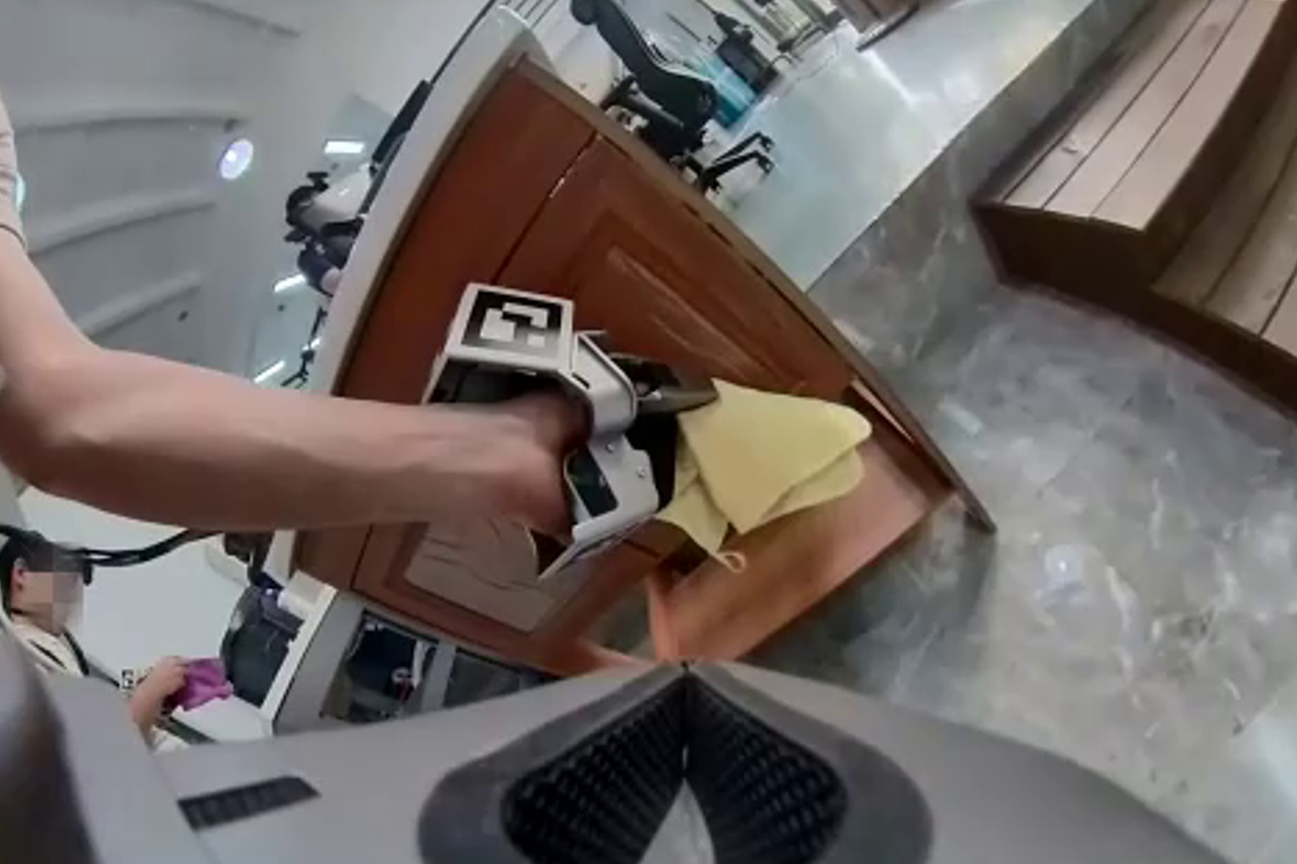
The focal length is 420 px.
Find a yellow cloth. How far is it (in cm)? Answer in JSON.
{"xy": [762, 457], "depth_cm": 31.8}
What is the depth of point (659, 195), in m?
0.26
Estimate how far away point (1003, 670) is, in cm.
43.3
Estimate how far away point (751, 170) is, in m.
1.62
